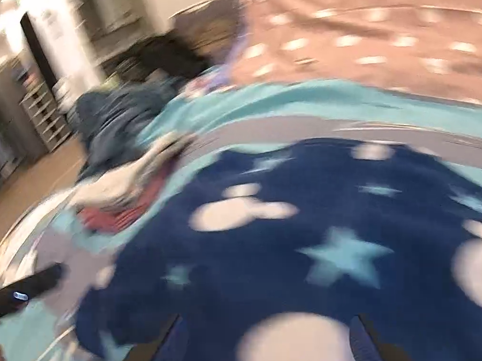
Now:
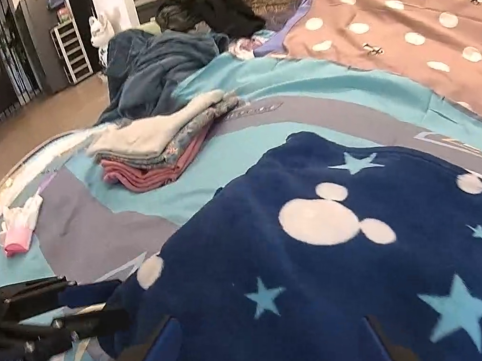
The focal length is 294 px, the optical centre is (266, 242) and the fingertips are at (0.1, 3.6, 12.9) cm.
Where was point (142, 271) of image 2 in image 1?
[98, 279]
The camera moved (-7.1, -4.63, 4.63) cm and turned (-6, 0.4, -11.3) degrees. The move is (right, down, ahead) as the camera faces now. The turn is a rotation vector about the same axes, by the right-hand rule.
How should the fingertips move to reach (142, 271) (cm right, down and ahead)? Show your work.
In image 1: (98, 279)
Lens distortion: noticeable, but triangulation still works here
With the camera's turn undone = (98, 279) rotated by (6, -0.4, 11.3) degrees = (95, 214)
Parallax in y = 214 - 271 = -57 px
Pixels from centre = 214 - 242 = -28 px
Depth = (focal length * move down - pixels from centre * move ahead) / parallax = (294 * (-4.63) - (-28) * 4.63) / (-57) = (-1361.22 - (-129.64)) / (-57) = -1231.58 / (-57) = 21.6 cm
Right of the camera ~ -9.8 cm
Down from the camera ~ 2.3 cm
Offset = (right, down, depth) - fingertips = (-9.8, 2.3, 21.6) - (0.1, 3.6, 12.9) = (-9.9, -1.3, 8.7) cm
Is that point where the fingertips would close? no
